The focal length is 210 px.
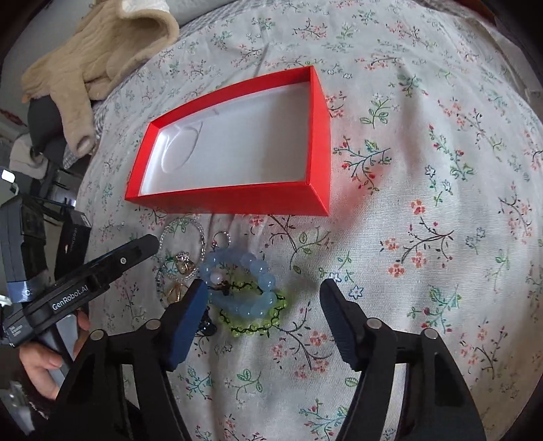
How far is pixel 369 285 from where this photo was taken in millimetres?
120

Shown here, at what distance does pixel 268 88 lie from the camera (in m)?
0.132

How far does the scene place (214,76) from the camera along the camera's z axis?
276mm

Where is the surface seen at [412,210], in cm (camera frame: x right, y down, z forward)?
(9.9, -1.3, 11.5)

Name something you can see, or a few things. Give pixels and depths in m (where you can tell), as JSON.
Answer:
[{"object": "bed", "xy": [424, 169], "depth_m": 0.115}, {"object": "green bead bracelet", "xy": [258, 325]}, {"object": "blue bead bracelet", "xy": [237, 281]}]

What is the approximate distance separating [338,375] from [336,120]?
197mm

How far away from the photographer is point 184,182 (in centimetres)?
16.3

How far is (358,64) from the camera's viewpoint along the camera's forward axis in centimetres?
15.5

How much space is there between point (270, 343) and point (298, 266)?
2.35 inches

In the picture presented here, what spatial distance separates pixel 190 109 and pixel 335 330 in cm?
20.8

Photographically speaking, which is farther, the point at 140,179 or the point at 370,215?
the point at 140,179

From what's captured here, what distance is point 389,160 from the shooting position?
129mm

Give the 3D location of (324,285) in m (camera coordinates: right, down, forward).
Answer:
(0.032, 0.030, 0.106)

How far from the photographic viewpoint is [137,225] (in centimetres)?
22.7

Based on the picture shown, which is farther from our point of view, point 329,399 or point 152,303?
point 152,303

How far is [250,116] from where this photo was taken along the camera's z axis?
143mm

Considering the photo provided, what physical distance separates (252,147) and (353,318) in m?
0.121

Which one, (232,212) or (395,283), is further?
(232,212)
